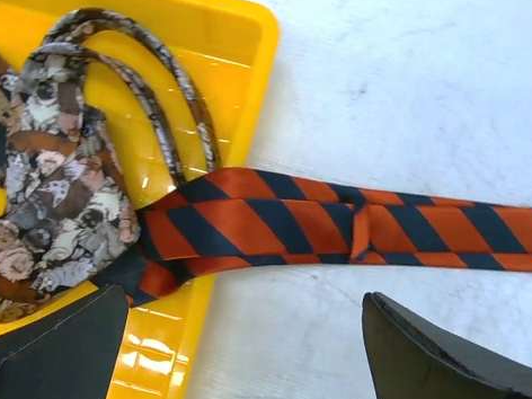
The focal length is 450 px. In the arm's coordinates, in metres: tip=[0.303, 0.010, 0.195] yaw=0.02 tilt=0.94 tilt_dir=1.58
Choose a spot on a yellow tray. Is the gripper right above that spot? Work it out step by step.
Yellow tray: pixel (222, 36)
Spot straight below the gripper: (250, 287)
Offset right in the picture ~ -0.020 m
Offset up in the picture ~ 0.172 m
Picture right, in the arm's axes = (cos(yaw), sin(yaw)) = (cos(0.02), sin(0.02)) = (1.000, 0.020)
Picture up, in the arm's axes = (-sin(yaw), cos(yaw)) = (-0.020, 1.000)
Move = offset right * picture right + offset up * picture up = -0.020 * (1.000, 0.020) + 0.172 * (-0.020, 1.000) = (-0.023, 0.172) m
New position = tip + move = (0.303, 0.010) + (-0.023, 0.172) = (0.280, 0.182) m
Length of the move = sqrt((-0.023)**2 + 0.172**2) = 0.174 m
Lined up (within 0.02 m)? 0.174 >= 0.02, so no
